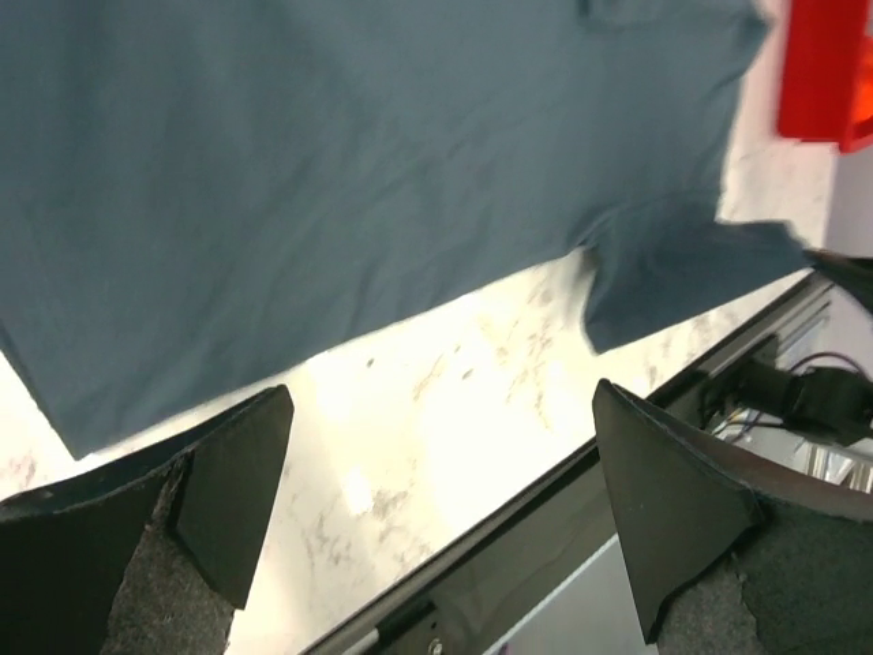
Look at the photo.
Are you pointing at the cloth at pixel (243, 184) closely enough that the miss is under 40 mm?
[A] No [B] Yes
A

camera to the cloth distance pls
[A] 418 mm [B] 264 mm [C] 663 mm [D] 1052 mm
B

